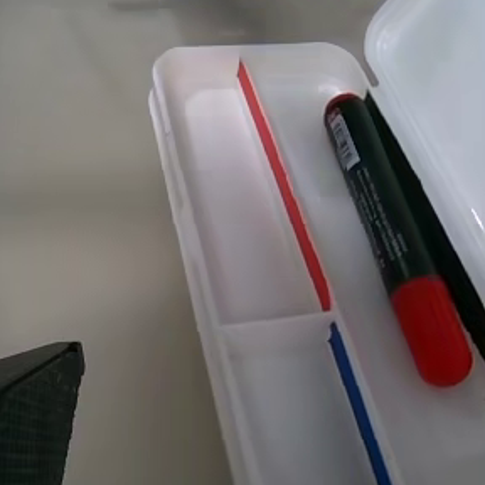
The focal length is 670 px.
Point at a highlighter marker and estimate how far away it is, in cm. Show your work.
Pixel: (421, 300)
Edge pixels: (372, 250), (417, 231)
Span in the image = √((417 - 372)² + (250 - 231)²) = 49 px
Real span ≈ 1.6 cm
Distance from the camera = focal length × real span / span in the image = 670 × 1.6 / 49 = 21.9 cm
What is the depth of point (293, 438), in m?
0.190
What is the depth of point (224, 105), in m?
0.281
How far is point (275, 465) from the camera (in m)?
0.184
